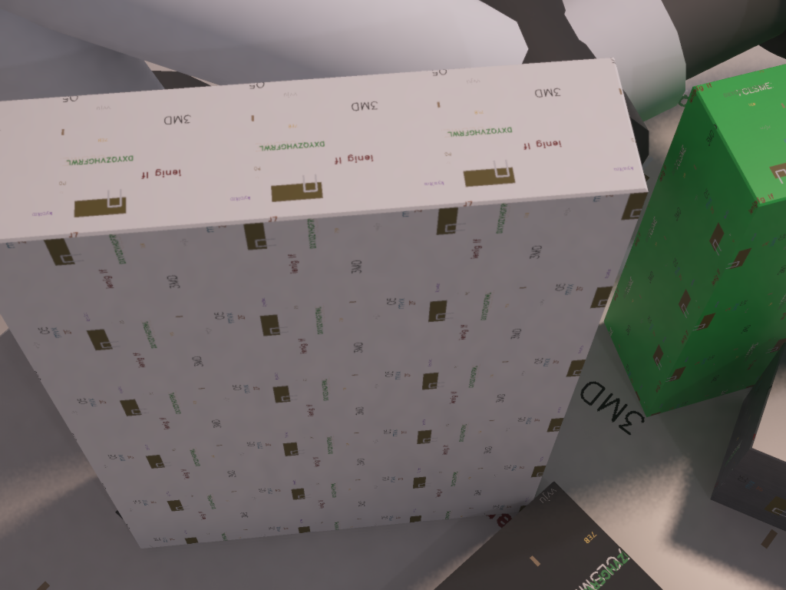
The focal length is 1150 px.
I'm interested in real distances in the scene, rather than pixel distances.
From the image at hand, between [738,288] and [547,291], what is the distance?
15.2cm

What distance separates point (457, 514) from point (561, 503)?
0.172ft

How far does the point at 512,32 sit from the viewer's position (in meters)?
0.484

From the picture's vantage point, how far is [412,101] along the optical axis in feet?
1.139

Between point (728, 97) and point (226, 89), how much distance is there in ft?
0.705

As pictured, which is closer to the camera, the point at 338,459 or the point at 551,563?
the point at 338,459

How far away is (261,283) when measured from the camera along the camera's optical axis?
1.170 ft

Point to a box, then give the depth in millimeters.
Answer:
[317, 287], 362 millimeters

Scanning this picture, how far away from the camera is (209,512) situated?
0.536m

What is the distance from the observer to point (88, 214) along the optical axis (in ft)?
1.069

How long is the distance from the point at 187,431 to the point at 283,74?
0.143 metres

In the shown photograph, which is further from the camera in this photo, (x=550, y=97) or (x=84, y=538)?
(x=84, y=538)

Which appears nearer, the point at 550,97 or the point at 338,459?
the point at 550,97

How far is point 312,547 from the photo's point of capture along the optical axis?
1.889 ft

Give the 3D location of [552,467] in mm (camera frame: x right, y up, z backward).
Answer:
(83, -89, -598)

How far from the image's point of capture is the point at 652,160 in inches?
27.31

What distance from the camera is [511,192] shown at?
332mm

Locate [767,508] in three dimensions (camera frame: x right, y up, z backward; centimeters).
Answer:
(18.5, -10.6, -57.1)
